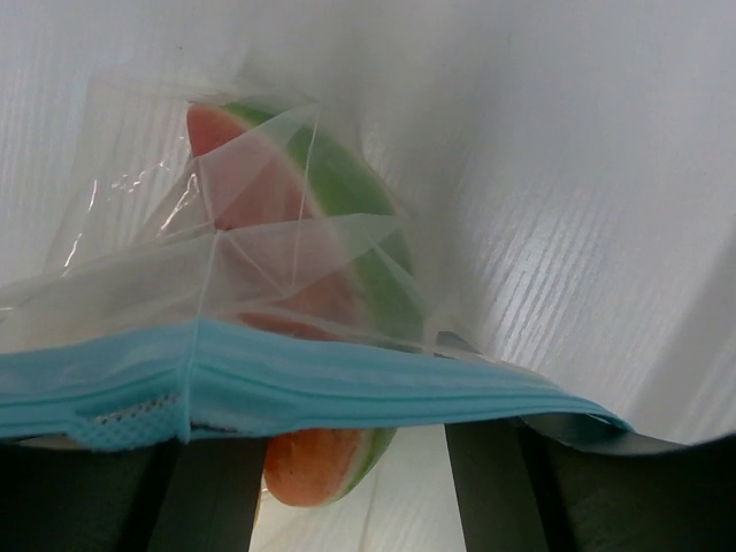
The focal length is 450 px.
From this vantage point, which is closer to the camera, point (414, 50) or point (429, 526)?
point (414, 50)

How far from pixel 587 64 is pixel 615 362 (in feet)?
0.331

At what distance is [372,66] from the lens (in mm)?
145

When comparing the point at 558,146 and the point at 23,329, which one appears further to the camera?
the point at 23,329

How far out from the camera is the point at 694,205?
0.145 metres

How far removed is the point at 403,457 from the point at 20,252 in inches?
6.71

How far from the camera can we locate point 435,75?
0.144 meters

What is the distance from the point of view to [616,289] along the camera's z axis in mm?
154

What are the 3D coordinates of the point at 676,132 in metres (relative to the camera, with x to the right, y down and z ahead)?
(0.097, -0.046, 0.140)

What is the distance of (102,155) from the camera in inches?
6.36

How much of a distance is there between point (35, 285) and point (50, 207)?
3.2 centimetres

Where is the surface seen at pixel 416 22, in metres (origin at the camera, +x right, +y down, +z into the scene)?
(0.015, -0.081, 0.141)

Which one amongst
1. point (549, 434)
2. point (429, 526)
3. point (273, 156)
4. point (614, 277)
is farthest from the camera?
point (429, 526)

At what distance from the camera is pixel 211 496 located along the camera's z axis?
8.4cm

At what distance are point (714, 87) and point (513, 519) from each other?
14.2cm

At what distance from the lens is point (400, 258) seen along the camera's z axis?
5.99 inches

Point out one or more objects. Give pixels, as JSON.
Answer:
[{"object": "teal zip strip", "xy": [289, 385]}]

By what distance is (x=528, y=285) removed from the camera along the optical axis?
0.514 ft
